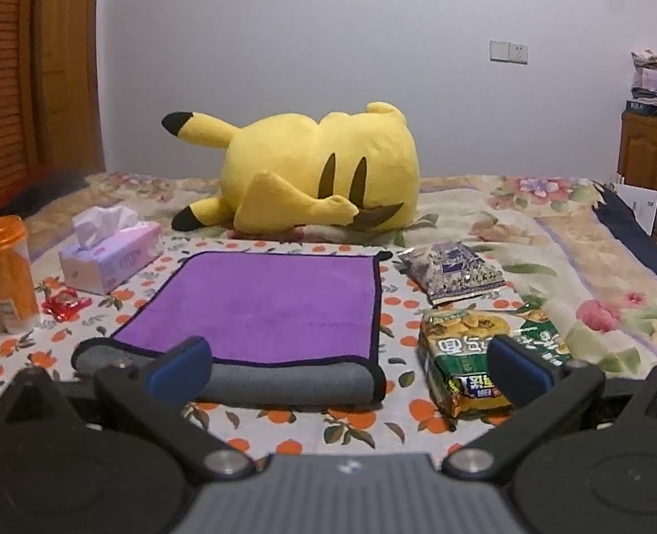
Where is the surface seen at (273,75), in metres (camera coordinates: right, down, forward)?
(-0.254, -0.844, 1.704)

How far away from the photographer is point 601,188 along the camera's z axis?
932mm

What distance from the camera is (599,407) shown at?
0.251ft

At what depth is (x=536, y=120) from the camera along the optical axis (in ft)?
5.281

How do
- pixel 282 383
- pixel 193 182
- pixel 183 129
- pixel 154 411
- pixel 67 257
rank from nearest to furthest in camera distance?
pixel 154 411
pixel 282 383
pixel 67 257
pixel 183 129
pixel 193 182

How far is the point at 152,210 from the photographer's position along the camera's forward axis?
94.8 centimetres

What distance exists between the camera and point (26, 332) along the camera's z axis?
42.9cm

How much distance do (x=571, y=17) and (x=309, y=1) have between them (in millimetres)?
1180

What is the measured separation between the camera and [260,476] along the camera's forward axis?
0.055 meters

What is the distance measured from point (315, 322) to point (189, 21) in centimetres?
179.5

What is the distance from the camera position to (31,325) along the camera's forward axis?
43.7 centimetres

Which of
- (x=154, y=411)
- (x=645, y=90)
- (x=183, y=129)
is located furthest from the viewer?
(x=645, y=90)

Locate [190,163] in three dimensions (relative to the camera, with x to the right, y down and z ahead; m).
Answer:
(-0.680, -0.500, 1.928)

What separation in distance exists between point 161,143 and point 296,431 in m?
1.927

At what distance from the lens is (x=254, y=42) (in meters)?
1.650

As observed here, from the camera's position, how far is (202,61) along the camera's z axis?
1.710 meters

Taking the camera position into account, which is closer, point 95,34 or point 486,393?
point 486,393

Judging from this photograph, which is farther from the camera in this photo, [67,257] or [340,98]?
[340,98]

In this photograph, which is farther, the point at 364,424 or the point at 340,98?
the point at 340,98

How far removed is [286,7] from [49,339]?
1.679m

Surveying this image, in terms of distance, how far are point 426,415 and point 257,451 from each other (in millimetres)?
145

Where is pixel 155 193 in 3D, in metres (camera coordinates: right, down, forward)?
(-0.464, -0.191, 1.036)

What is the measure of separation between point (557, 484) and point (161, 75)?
2.137m
